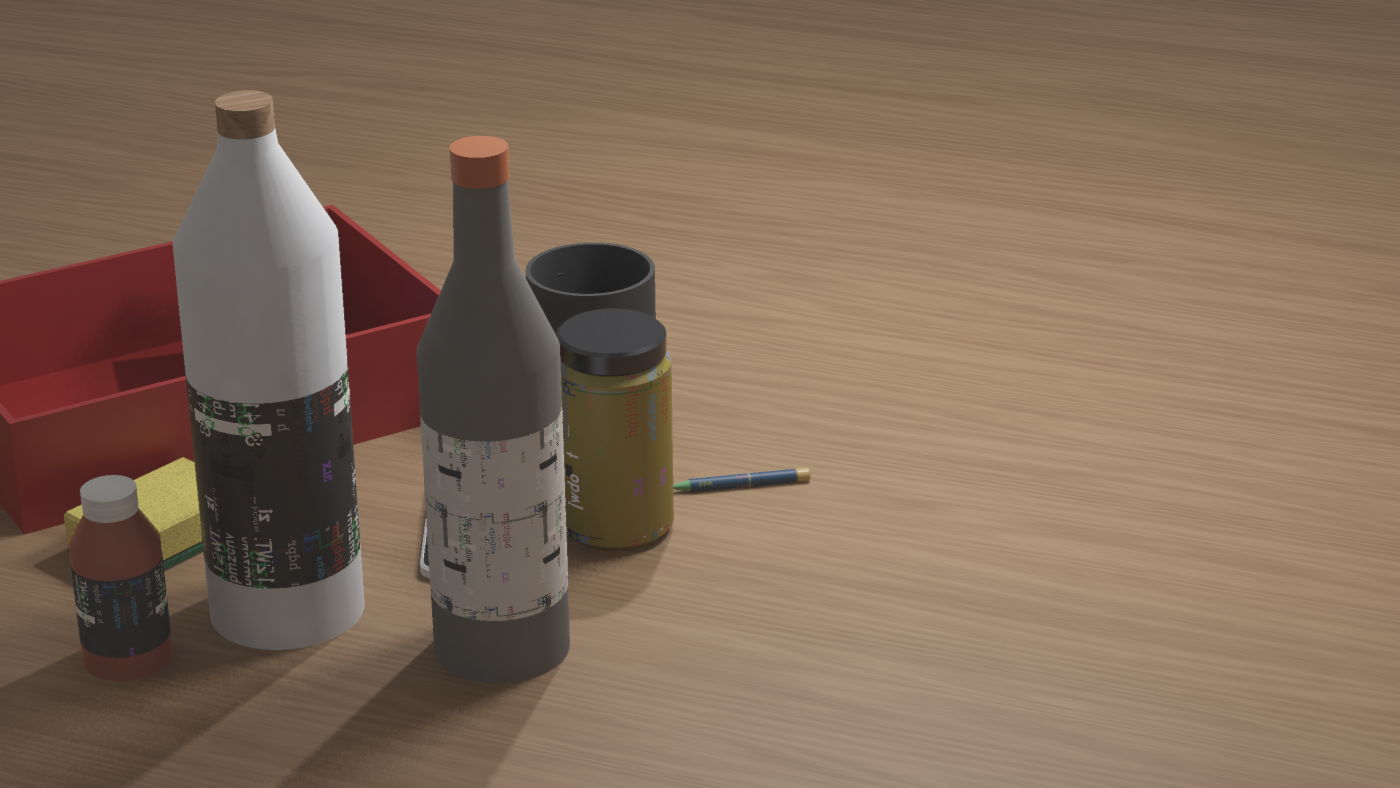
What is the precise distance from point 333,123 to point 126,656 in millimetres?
833

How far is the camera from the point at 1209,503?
1741mm

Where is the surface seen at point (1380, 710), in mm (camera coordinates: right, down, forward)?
(366, 170, 1536)

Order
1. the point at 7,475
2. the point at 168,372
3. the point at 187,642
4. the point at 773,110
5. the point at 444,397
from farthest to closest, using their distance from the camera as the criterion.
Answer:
the point at 773,110 → the point at 168,372 → the point at 7,475 → the point at 187,642 → the point at 444,397

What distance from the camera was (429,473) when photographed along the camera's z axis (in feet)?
5.020

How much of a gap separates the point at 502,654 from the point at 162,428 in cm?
31.0

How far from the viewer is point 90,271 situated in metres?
1.893

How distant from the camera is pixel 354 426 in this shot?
71.40 inches

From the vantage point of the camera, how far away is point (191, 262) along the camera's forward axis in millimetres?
1505

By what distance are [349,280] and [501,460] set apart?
0.497 meters

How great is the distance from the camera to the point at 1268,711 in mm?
1536

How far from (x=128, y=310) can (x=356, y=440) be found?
0.694 ft

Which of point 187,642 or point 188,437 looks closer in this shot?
point 187,642

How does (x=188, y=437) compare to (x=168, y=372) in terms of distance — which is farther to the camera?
(x=168, y=372)

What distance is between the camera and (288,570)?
5.178 feet

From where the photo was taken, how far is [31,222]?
7.023 ft

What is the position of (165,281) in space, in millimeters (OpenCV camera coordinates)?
(-360, -76, 1925)
